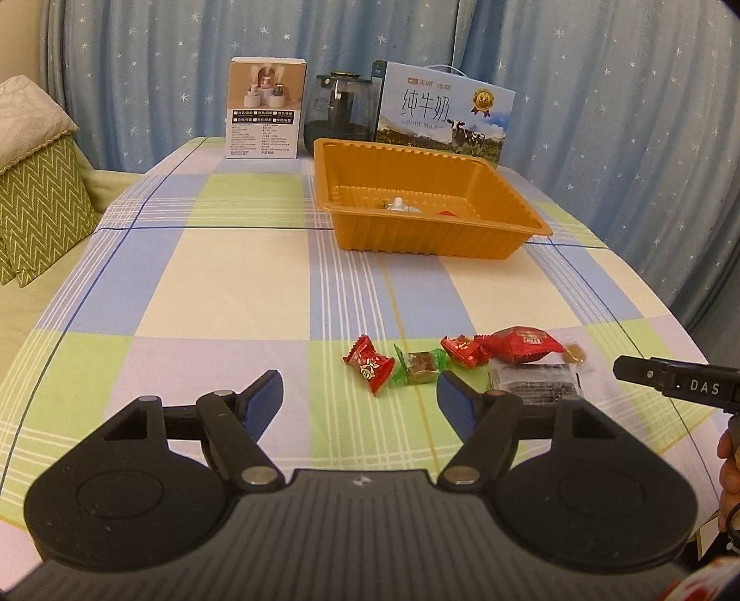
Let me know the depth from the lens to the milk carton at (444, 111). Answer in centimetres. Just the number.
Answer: 58.2
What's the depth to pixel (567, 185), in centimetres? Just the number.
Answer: 84.7
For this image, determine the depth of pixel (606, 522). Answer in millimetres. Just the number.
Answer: 38
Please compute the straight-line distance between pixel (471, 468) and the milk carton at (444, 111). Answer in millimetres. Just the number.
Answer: 659
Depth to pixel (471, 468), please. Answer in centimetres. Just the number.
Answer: 6.1
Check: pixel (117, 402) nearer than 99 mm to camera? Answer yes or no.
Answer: No.
